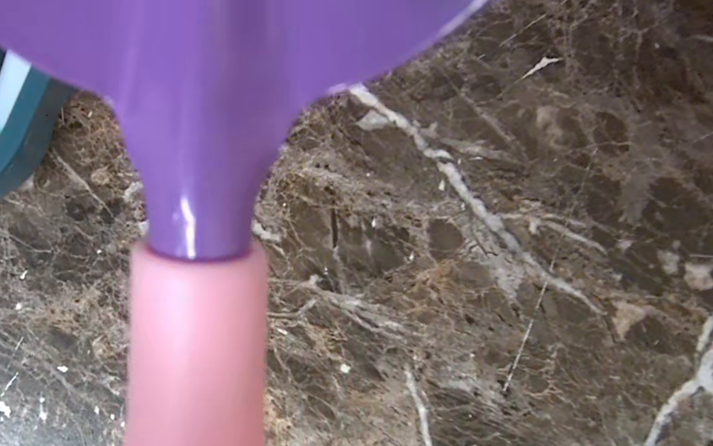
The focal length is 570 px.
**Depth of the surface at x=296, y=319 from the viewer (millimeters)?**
260 millimeters

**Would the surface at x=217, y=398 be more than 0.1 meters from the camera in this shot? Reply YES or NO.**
NO

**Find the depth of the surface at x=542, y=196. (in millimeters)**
289 millimeters

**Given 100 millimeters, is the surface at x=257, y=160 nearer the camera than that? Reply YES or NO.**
YES

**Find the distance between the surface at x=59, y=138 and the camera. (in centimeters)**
24.2 centimeters

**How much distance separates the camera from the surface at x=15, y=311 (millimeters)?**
231 millimeters

